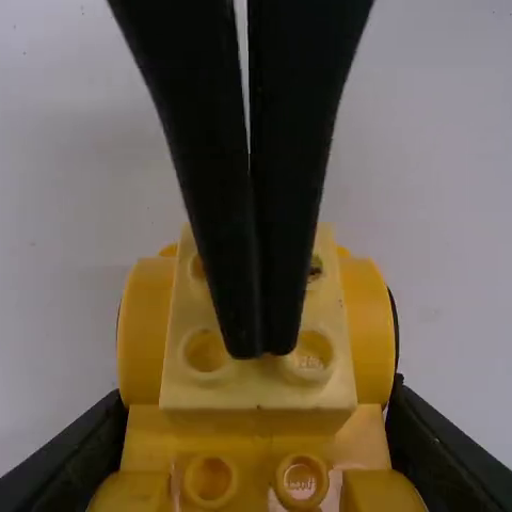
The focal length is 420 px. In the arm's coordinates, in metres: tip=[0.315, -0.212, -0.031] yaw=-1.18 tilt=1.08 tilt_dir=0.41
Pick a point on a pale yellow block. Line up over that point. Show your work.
Pale yellow block: at (255, 381)
Where the gripper would land: (259, 411)
Offset right in the picture ≈ 0.001 m
Offset up in the picture ≈ -0.004 m
Picture right, in the arm's axes = (cos(yaw), sin(yaw)) = (cos(-1.18), sin(-1.18)) = (0.381, -0.925)
Picture up, in the arm's axes = (-sin(yaw), cos(yaw)) = (0.925, 0.381)
Move = offset right · picture right + offset up · picture up = 0.001 · (0.381, -0.925) + (-0.004) · (0.925, 0.381) = (-0.003, -0.002) m
Target = tip + move = (0.315, -0.212) + (-0.003, -0.002) = (0.312, -0.214) m
Length of the move = √((-0.003)² + (-0.002)²) = 0.004 m
Already lined up (within 0.02 m)? 0.004 < 0.02, so yes
